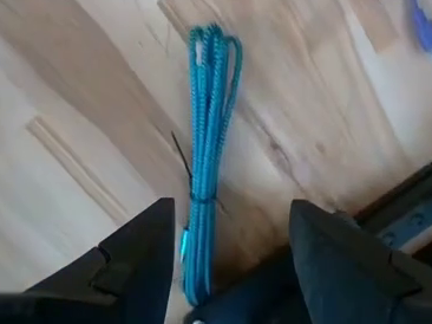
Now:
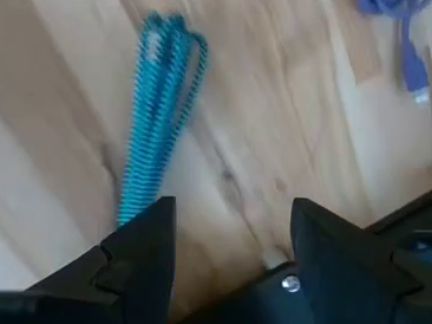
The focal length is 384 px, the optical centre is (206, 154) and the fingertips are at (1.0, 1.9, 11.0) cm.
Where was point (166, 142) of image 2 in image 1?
[220, 125]
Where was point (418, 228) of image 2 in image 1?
out of view
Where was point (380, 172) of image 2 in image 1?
[412, 125]
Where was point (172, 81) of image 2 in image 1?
[218, 77]
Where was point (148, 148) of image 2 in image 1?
[207, 132]
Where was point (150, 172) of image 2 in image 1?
[210, 153]
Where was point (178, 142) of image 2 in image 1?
[230, 125]
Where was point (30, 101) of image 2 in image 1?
[114, 108]
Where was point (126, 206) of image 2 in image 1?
[196, 183]
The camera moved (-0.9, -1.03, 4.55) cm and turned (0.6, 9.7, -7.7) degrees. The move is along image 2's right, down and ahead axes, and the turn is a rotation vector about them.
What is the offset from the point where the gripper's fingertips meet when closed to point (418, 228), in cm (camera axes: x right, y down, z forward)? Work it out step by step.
Match in image 1: out of view, so can't triangulate
Depth by eye ≈ 21.3 cm
Right of the camera ≈ 11.9 cm
Down from the camera ≈ 4.2 cm
From the fingertips = (right, down, depth) - fingertips = (11.9, 4.2, 21.3) - (1.0, 1.9, 11.0) = (10.9, 2.3, 10.3) cm
Between the fingers? no
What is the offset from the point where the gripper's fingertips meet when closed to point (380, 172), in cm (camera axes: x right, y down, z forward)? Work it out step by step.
Match in image 1: (412, 125)
Lens distortion: small
With the camera's turn undone = (412, 125) rotated by (-0.6, -9.7, 7.7) degrees = (336, 153)
Parallax in x = 336 - 380 = -44 px
Pixels from centre = 336 - 206 = 130 px
Depth = (focal length × move right - pixels from centre × move ahead) / parallax = (384 × (-0.9) - 130 × 4.55) / (-44) = (-345.6 - 591.5) / (-44) = -937.1 / (-44) = 21.3 cm
Right of the camera = (x - centre x) × depth / focal length = (380 - 206) × 21.3 / 384 = 9.7 cm
Down from the camera = (y - centre y) × depth / focal length = (172 - 154) × 21.3 / 384 = 1.0 cm
From the fingertips = (right, down, depth) - fingertips = (9.7, 1.0, 21.3) - (1.0, 1.9, 11.0) = (8.7, -0.9, 10.3) cm
Between the fingers? no
